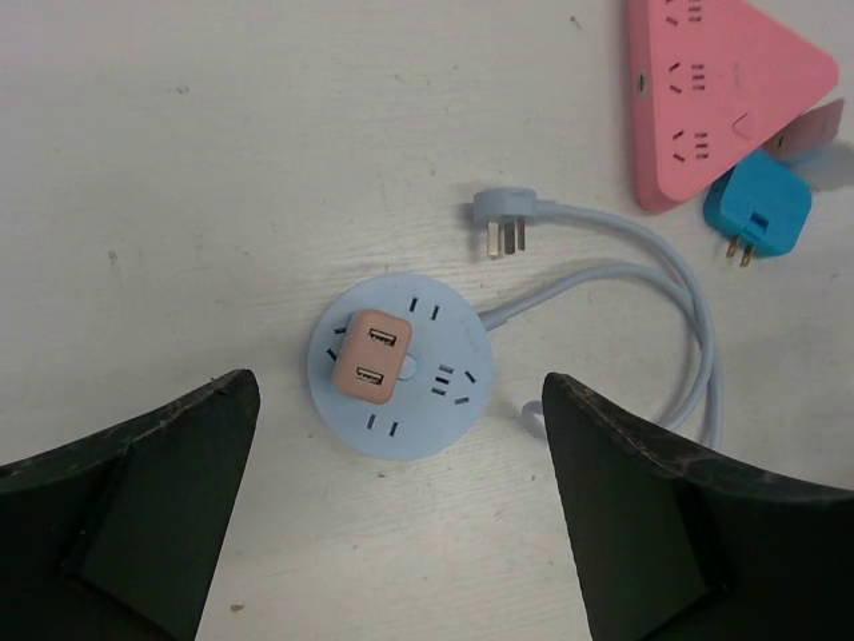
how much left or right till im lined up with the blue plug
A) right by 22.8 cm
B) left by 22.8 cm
A
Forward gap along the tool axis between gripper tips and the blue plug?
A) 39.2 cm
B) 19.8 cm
B
